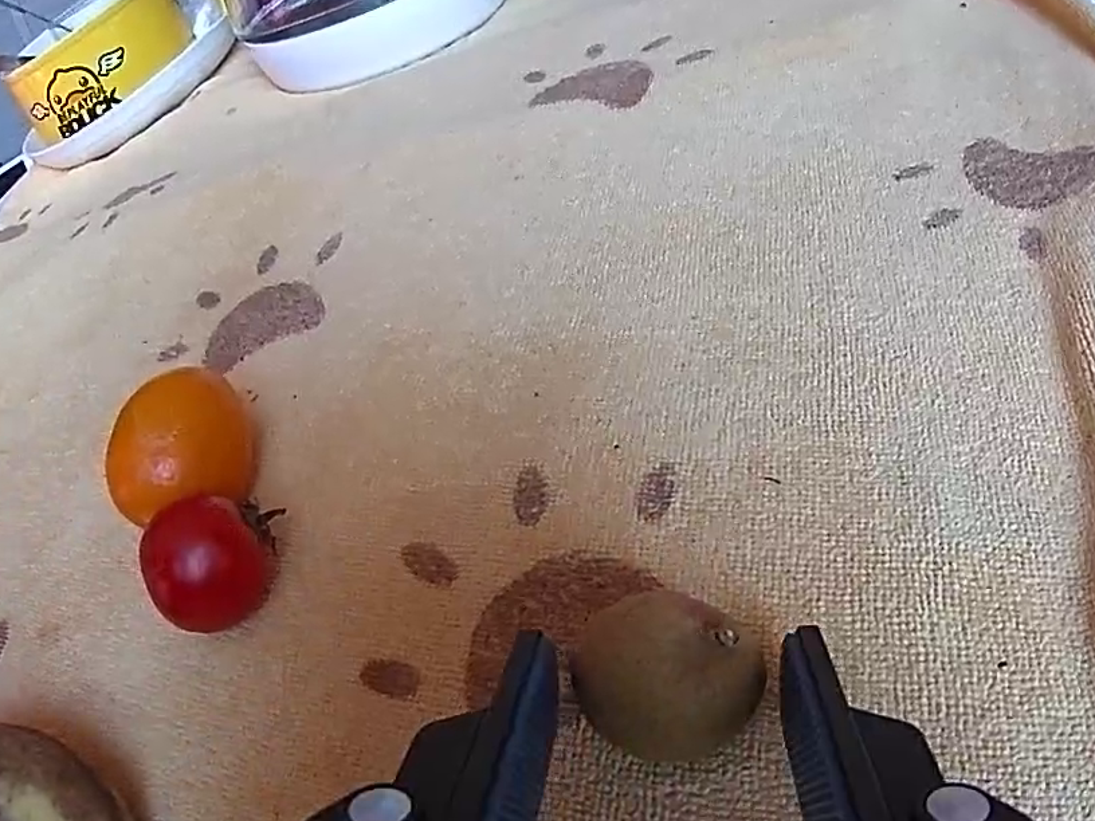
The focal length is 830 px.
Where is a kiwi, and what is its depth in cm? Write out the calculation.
Pixel: (663, 672)
Opposite edges: (586, 623), (741, 726)
Size in pixels = sqrt((741 - 586)^2 + (726 - 623)^2) = 186 px
Real size ≈ 2.7 cm
Depth = focal length * real size / size in pixels = 830 * 2.7 / 186 = 12.0 cm
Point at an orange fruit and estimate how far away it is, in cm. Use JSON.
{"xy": [187, 436], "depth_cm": 16.2}
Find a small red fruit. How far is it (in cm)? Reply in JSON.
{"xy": [201, 552], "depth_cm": 14.5}
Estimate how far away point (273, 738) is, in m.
0.139
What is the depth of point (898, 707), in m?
0.124
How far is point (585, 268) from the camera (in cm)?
21.4
